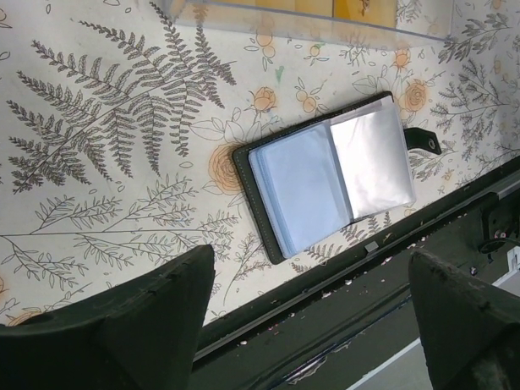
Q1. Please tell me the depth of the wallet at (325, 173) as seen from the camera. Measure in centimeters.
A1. 31.0 cm

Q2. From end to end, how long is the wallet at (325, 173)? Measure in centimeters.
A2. 17.2 cm

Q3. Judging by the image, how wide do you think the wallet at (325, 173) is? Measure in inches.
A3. 3.9 in

